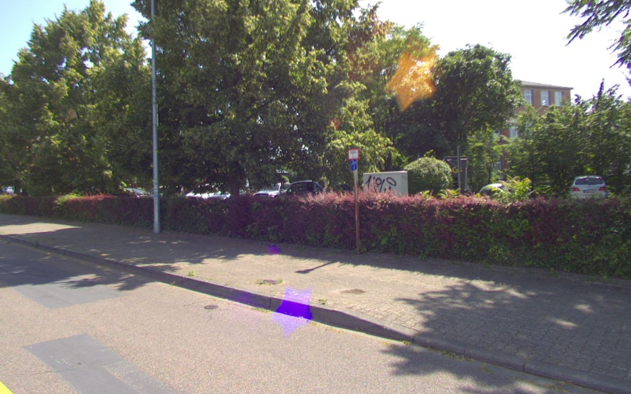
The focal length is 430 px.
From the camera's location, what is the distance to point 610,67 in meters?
12.1

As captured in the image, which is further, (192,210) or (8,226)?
(8,226)

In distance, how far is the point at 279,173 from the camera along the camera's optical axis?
12.7 meters

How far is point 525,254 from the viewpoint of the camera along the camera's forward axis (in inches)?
268

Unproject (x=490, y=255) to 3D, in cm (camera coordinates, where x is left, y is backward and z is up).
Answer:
(-282, -713, -91)

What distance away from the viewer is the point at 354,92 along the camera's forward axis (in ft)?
37.0

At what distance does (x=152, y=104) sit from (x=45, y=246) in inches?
189

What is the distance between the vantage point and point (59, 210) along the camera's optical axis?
60.6 ft

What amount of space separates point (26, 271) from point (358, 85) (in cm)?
847

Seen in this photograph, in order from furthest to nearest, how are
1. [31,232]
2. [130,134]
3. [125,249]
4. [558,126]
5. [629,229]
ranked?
[558,126] > [31,232] > [130,134] > [125,249] > [629,229]

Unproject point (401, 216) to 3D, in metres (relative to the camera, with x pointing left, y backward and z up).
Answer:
(-1.59, -8.07, -0.35)

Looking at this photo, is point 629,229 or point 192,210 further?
point 192,210

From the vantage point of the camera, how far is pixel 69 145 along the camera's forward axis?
2054 centimetres

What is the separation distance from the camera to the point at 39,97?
21.2 metres

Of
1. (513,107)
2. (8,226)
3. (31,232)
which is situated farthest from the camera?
(513,107)

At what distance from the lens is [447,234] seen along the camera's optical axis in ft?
24.5

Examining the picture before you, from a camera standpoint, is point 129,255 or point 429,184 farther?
point 429,184

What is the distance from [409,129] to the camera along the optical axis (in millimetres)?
21376

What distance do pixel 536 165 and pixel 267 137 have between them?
87.5 feet

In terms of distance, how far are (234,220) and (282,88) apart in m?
3.80

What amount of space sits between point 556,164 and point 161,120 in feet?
85.6

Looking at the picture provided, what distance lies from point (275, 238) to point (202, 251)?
167 centimetres

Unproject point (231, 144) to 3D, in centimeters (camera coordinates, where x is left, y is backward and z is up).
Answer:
(231, -1171, 141)
